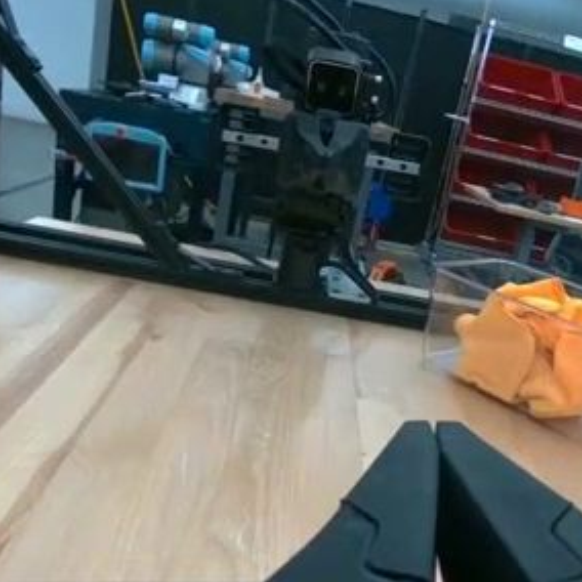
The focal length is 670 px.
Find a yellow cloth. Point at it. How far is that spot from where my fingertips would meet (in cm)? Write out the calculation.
Where the fingertips would meet: pixel (439, 445), depth ~ 10.9 cm
Yellow cloth: pixel (546, 359), depth ~ 58.2 cm
Forward = object depth - fingertip depth = 58.2 - 10.9 = 47.3 cm
Right of the fingertips ~ 13.9 cm
Down from the fingertips ~ 0.5 cm
Distance = sqrt(forward**2 + right**2 + down**2) = sqrt(47.3**2 + 13.9**2 + 0.5**2) = 49.3 cm
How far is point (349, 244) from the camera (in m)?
0.77
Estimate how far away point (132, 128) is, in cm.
252.8
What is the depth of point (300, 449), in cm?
46.5
